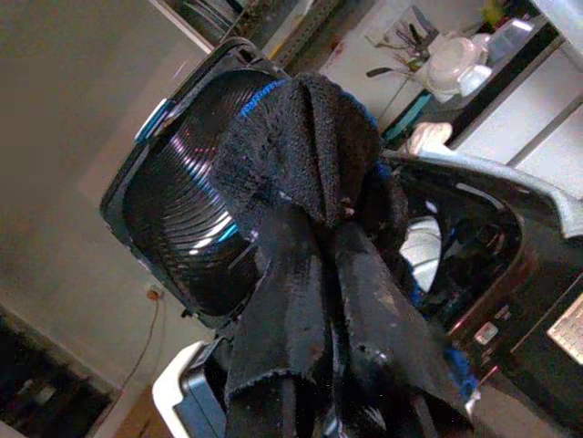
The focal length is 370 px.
### Work out how far the spot at pixel (477, 218) is from the spot at pixel (453, 170). Report lengths in centimeters. Round it. Reply in plain English.
A straight line from the spot at pixel (477, 218) to the spot at pixel (453, 170) would be 7cm long.

### Which is farther out, the spot at pixel (134, 234) or the spot at pixel (424, 177)? Reply in plain English.
In terms of distance to the camera, between the spot at pixel (134, 234) and the spot at pixel (424, 177) the larger belongs to the spot at pixel (134, 234).

### What's the depth of the spot at pixel (477, 218) in this frame, in centimeters? Round it. Reply in plain English.
The camera sees the spot at pixel (477, 218) at a depth of 38cm.

### Quick sanity check: the spot at pixel (278, 157) more than 20cm out from the camera? Return a boolean.
false

### Estimate depth: the spot at pixel (540, 332). Report lengths in centimeters. Round it. Reply in plain English.
The spot at pixel (540, 332) appears at a camera distance of 34cm.

### what is distance of the spot at pixel (476, 297) to the camera
Report lengths in centimeters. Round it. Reply in plain English.
The spot at pixel (476, 297) is at a depth of 34cm.

### Say the depth of the spot at pixel (453, 170). Report lengths in centimeters. Round it. Reply in plain English.
The spot at pixel (453, 170) appears at a camera distance of 41cm.

### If you measured straight from the spot at pixel (476, 297) to the spot at pixel (424, 177) with a ruler, what would you get, in centimeters? Round it. Reply in plain English.
The straight-line distance between the spot at pixel (476, 297) and the spot at pixel (424, 177) is 18cm.

